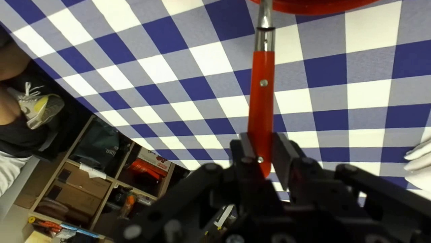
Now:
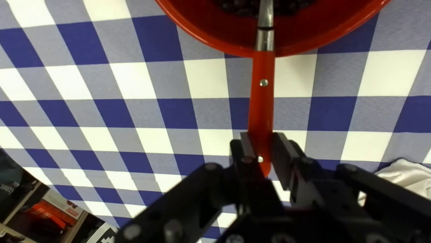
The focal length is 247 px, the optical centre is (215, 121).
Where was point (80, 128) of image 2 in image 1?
[171, 104]
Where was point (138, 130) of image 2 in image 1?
[219, 99]
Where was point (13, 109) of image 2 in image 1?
[117, 96]
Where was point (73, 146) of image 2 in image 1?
[166, 119]
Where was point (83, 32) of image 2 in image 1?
[164, 26]
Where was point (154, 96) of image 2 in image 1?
[231, 69]
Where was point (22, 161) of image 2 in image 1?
[129, 134]
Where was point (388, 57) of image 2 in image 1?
out of view
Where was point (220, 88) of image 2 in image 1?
[295, 52]
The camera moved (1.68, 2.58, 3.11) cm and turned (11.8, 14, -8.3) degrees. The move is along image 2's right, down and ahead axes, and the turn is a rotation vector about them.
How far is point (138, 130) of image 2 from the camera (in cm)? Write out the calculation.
Same point in image 1: (219, 99)
Lens distortion: small
With the camera's turn undone = (219, 99) rotated by (-11.8, -14, 8.3) degrees = (157, 147)
Parallax in x = 157 - 138 = 19 px
Pixels from centre = 157 - 215 = -58 px
Depth = (focal length · move right - pixels from centre · move ahead) / parallax = (247 · 1.68 - (-58) · 3.11) / 19 = (414.96 - (-180.38)) / 19 = 595.34 / 19 = 31.3 cm
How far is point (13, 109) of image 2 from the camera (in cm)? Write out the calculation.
Same point in image 1: (117, 96)
Lens distortion: small
With the camera's turn undone = (117, 96) rotated by (-11.8, -14, 8.3) degrees = (41, 127)
Parallax in x = 41 - 13 = 28 px
Pixels from centre = 41 - 215 = -174 px
Depth = (focal length · move right - pixels from centre · move ahead) / parallax = (247 · 1.68 - (-174) · 3.11) / 28 = (414.96 - (-541.14)) / 28 = 956.1 / 28 = 34.1 cm
